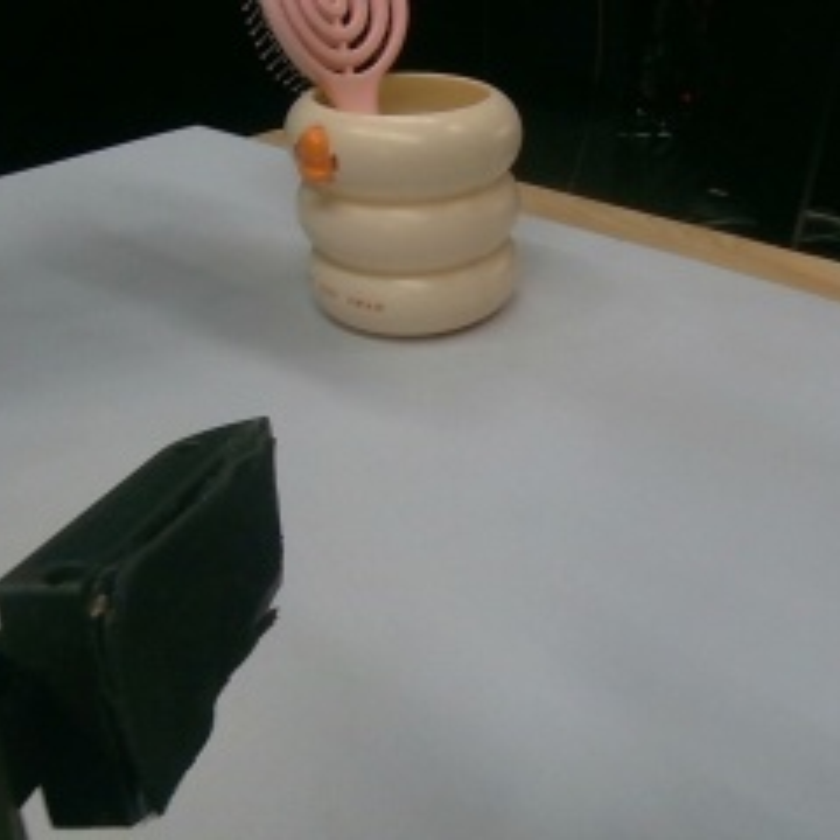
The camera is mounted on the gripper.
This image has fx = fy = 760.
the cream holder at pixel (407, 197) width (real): 9.4 cm.
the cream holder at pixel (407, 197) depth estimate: 31.1 cm.
